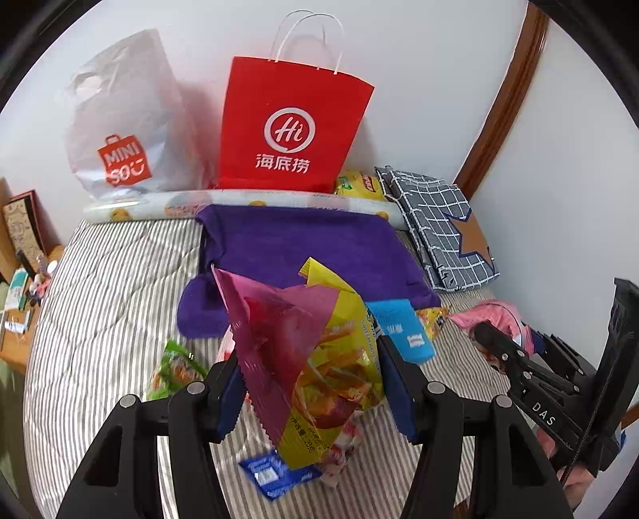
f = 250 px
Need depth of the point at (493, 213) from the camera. 57.1 cm
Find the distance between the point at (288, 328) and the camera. 9.1 cm
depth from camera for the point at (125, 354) 21.0 cm
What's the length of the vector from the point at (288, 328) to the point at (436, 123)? 66.5 cm
